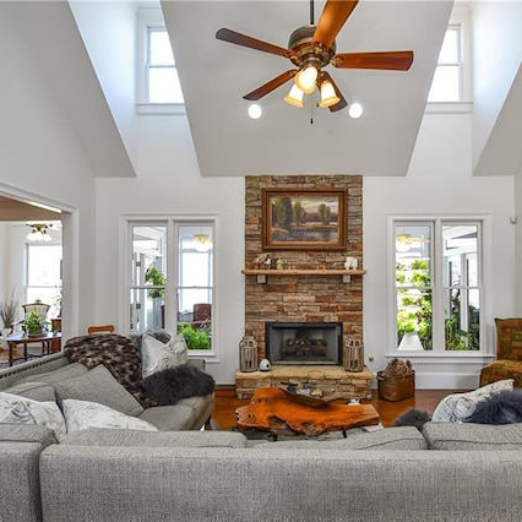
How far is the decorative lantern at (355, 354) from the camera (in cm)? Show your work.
Opposite edges: (352, 338), (354, 372)
Physical span ≈ 40.4 cm
Apparent span = sqrt((354 - 352)^2 + (372 - 338)^2) = 34 px
Focal length ≈ 390 px
Depth = focal length * physical span / apparent span = 390 * 40.4 / 34 = 463.4 cm
